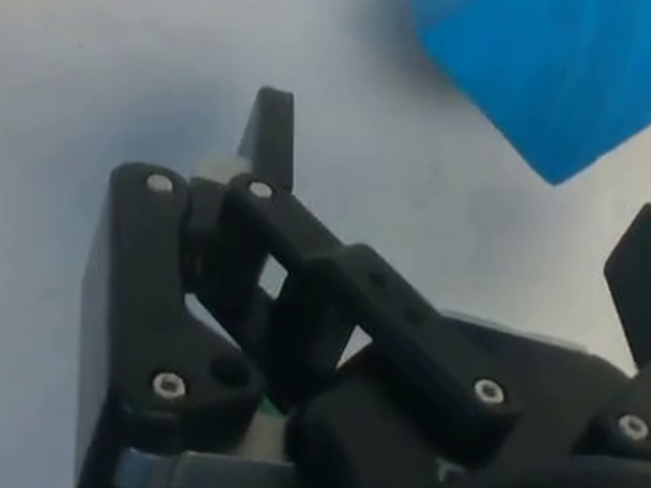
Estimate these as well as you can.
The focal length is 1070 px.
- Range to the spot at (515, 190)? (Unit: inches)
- Close to 11.9 inches.
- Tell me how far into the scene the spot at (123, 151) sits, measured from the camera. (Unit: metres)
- Depth: 0.291 metres.
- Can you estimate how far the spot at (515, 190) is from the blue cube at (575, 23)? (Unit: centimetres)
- Around 9.1 centimetres, point to point.
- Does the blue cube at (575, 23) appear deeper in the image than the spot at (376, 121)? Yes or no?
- no
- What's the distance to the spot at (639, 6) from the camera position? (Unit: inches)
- The camera is 8.4 inches from the spot at (639, 6).
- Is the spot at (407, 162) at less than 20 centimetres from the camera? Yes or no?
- no
